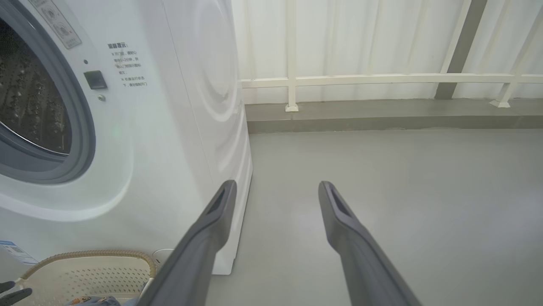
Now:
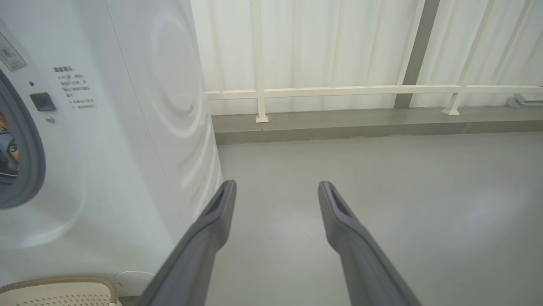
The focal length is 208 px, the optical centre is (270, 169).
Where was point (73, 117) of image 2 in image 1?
[124, 95]
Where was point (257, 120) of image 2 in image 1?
[287, 109]
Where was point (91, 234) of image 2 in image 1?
[134, 211]
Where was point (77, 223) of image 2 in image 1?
[123, 200]
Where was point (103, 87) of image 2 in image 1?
[154, 64]
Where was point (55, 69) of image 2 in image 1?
[109, 45]
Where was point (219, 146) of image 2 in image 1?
[250, 135]
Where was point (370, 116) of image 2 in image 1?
[408, 107]
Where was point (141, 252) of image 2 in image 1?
[180, 231]
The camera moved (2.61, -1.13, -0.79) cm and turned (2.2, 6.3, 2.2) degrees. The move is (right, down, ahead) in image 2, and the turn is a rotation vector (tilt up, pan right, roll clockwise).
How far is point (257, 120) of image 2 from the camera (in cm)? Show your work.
In image 1: (287, 109)
Lens distortion: small
With the camera's turn undone = (287, 109) rotated by (-2.2, -6.3, -2.2) degrees = (262, 118)
Parallax in x = 262 - 257 = 5 px, too small to triangulate
Depth by eye ≈ 116.1 cm
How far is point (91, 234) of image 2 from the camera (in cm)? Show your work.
In image 1: (134, 211)
Lens distortion: small
With the camera's turn undone = (134, 211) rotated by (-2.2, -6.3, -2.2) degrees = (99, 229)
Parallax in x = 99 - 91 = 8 px, too small to triangulate
Depth by eye ≈ 34.0 cm
